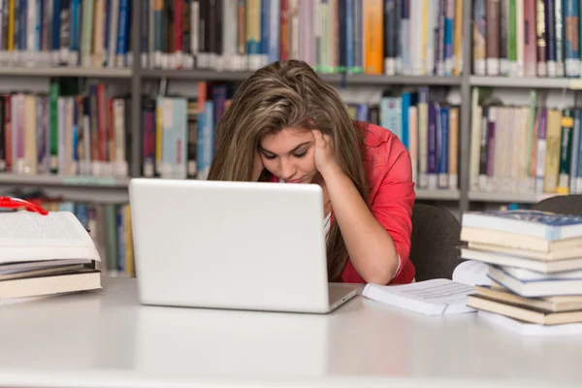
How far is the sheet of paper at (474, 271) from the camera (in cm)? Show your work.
Endpoints: (452, 280), (492, 280)
True size ≈ 7.2 cm
Apparent size = 492 - 452 = 40 px
Focal length ≈ 1580 px
Distance from the camera = focal length × true size / apparent size = 1580 × 7.2 / 40 = 284.4 cm
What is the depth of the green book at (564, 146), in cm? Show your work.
Endpoints: (568, 109), (562, 193)
True size ≈ 23.2 cm
Apparent size = √((568 - 562)² + (193 - 109)²) = 84 px
Distance from the camera = focal length × true size / apparent size = 1580 × 23.2 / 84 = 436.4 cm
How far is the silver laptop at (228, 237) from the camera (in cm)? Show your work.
Endpoints: (137, 282), (357, 290)
True size ≈ 37.4 cm
Apparent size = √((357 - 137)² + (290 - 282)²) = 220 px
Distance from the camera = focal length × true size / apparent size = 1580 × 37.4 / 220 = 268.6 cm
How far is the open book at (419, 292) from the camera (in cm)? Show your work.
Endpoints: (364, 296), (488, 266)
True size ≈ 22.8 cm
Apparent size = √((488 - 364)² + (296 - 266)²) = 128 px
Distance from the camera = focal length × true size / apparent size = 1580 × 22.8 / 128 = 281.4 cm
